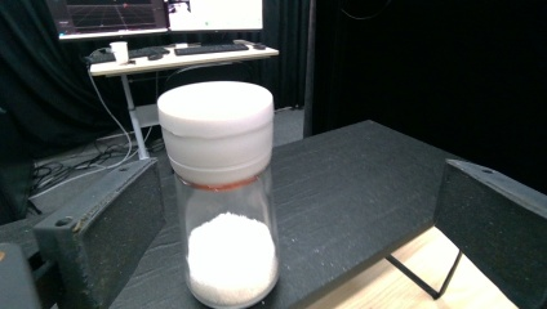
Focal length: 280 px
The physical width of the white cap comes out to 5.1 centimetres.
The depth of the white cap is 12.0 centimetres.
